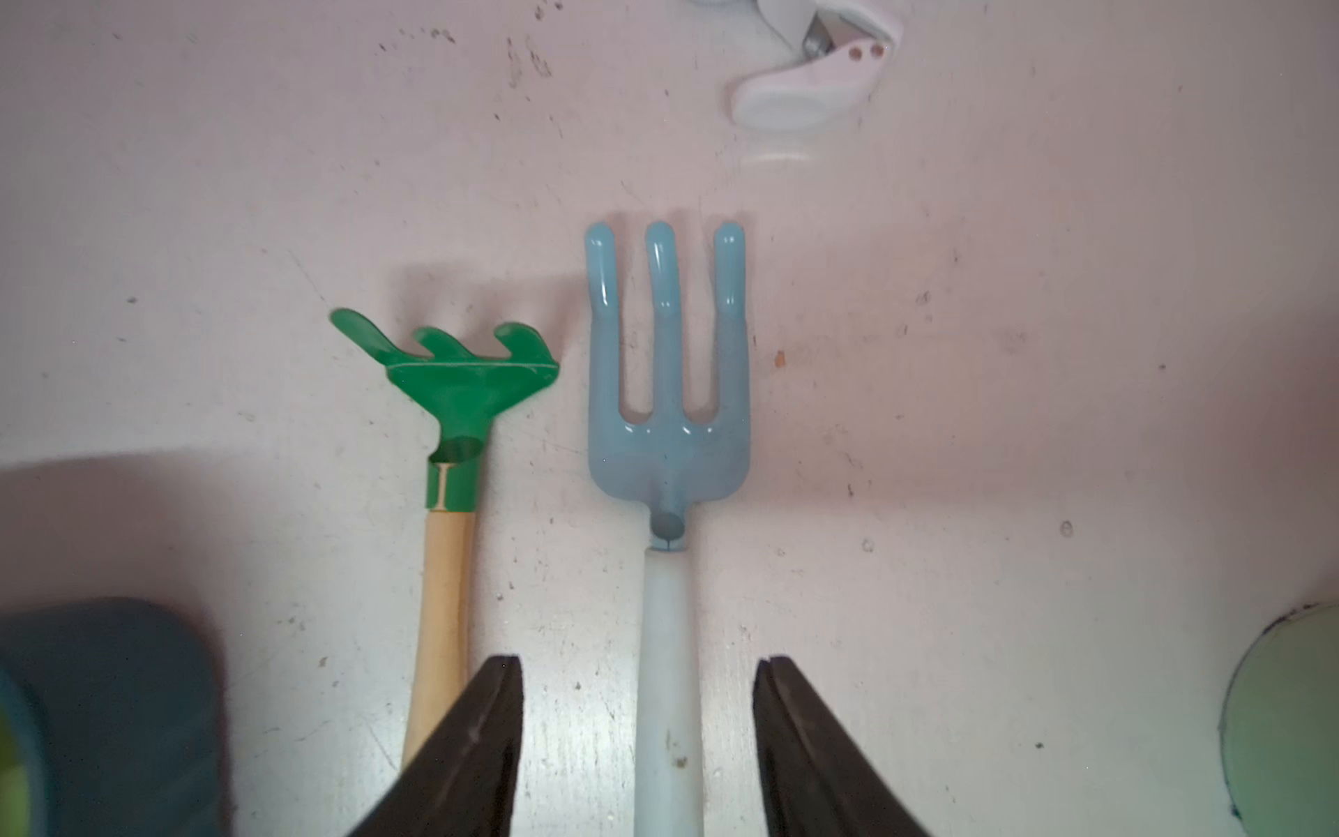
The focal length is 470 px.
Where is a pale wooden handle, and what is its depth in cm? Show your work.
Location: (448, 538)
Edges: (418, 639), (468, 644)
Apparent span = √((468 - 418)² + (644 - 639)²) = 50 px
Physical span ≈ 1.7 cm
Depth = focal length × physical span / apparent span = 470 × 1.7 / 50 = 16.0 cm
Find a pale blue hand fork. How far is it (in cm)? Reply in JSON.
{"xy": [667, 463], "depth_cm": 18.1}
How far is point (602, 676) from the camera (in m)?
0.18
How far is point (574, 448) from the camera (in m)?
0.19
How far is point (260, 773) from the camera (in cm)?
18.2
